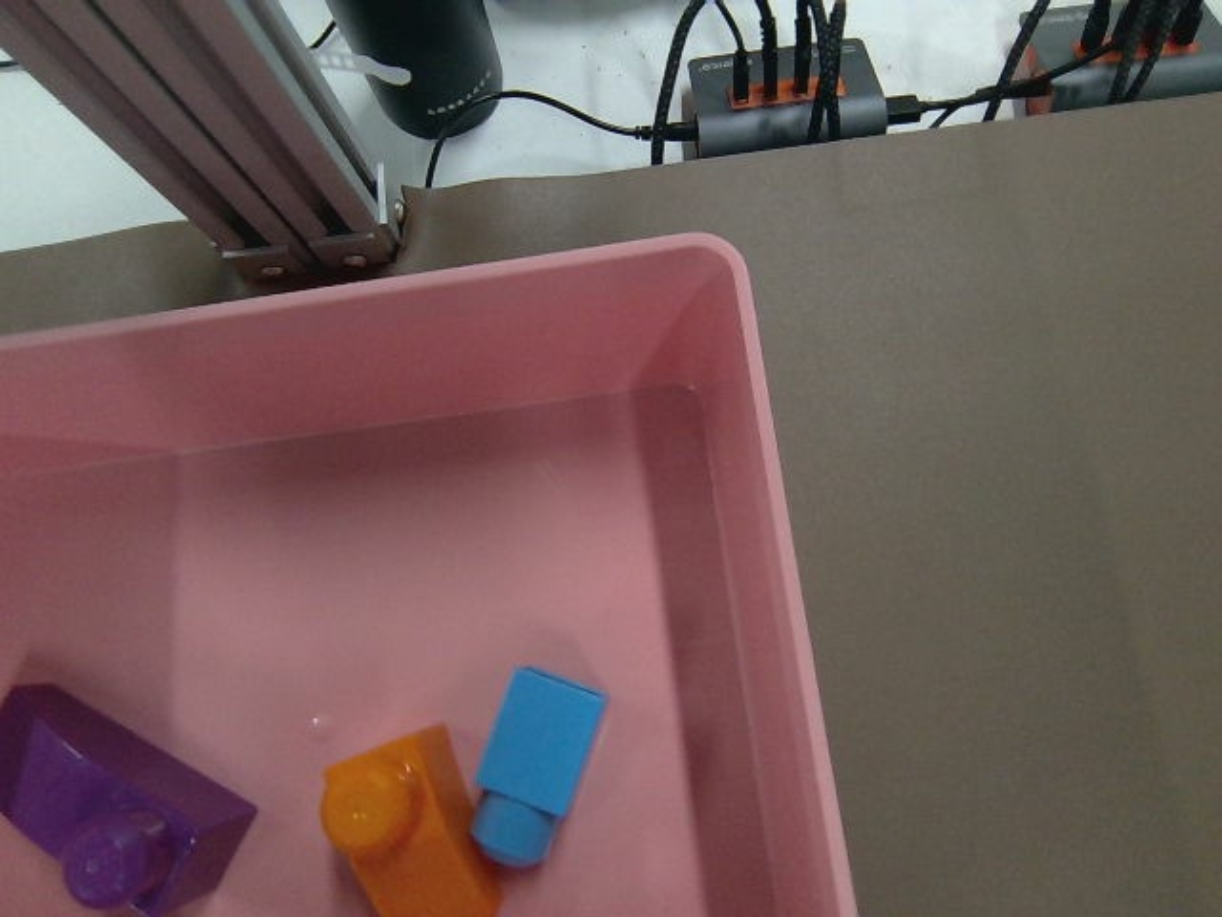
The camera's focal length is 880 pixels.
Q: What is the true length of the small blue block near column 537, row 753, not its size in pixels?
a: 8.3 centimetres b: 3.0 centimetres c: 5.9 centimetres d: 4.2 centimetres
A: c: 5.9 centimetres
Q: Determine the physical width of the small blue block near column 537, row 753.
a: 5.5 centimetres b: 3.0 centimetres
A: b: 3.0 centimetres
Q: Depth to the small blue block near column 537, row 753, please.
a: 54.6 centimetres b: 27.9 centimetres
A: b: 27.9 centimetres
